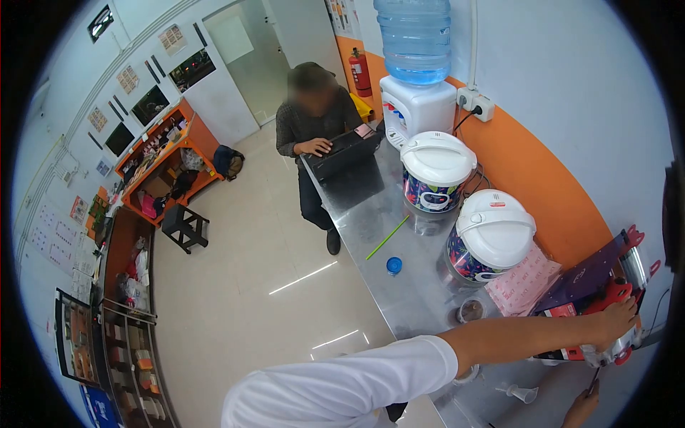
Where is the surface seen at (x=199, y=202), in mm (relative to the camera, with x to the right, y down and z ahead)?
(-1896, -183, 2337)

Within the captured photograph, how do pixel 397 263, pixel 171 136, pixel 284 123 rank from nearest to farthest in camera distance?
pixel 397 263, pixel 284 123, pixel 171 136

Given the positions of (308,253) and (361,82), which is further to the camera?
(308,253)

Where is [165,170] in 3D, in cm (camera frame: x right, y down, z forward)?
(-250.0, -63.1, 218.1)

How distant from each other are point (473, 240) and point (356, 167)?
0.568m

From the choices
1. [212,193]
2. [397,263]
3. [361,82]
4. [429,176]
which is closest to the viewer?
[429,176]

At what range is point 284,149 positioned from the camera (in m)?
1.216

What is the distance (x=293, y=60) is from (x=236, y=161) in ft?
4.251

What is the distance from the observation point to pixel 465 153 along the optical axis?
2.079ft

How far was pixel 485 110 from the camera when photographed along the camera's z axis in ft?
2.007

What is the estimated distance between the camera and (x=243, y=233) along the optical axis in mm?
1873

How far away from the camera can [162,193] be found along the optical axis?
2259 millimetres

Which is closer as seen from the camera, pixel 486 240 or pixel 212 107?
pixel 486 240

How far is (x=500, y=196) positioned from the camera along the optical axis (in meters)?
0.546

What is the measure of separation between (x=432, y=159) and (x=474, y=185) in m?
0.336

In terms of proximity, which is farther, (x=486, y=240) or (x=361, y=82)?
(x=361, y=82)

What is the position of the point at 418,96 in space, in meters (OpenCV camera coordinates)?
(0.264, -0.447, 0.698)

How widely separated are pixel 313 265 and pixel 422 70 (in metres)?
1.543

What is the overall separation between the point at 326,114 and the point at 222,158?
1653 mm

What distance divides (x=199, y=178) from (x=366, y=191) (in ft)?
7.711

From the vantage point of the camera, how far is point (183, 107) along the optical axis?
1.691 metres

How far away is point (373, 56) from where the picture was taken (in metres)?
1.022

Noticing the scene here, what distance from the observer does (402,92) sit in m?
0.734
